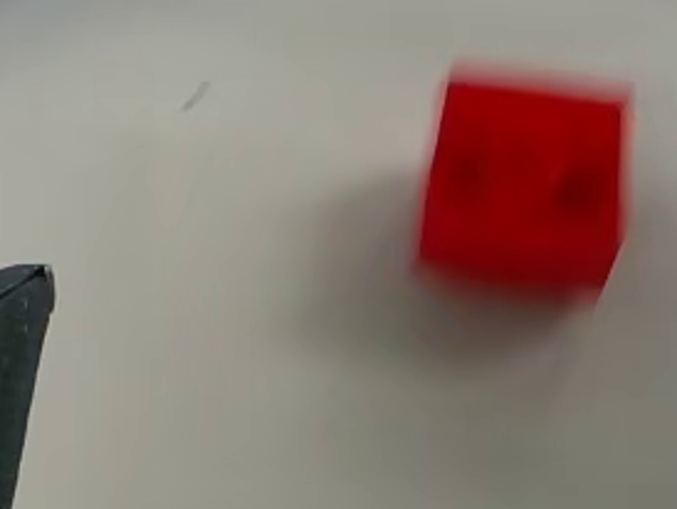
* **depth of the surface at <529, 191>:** 15.8 cm
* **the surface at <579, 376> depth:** 14.8 cm
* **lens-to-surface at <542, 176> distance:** 15.8 cm
